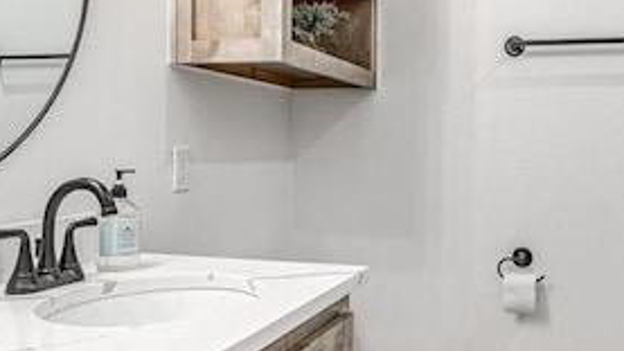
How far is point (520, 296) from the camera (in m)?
2.354
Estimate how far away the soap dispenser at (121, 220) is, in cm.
142.1
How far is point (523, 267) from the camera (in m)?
2.408
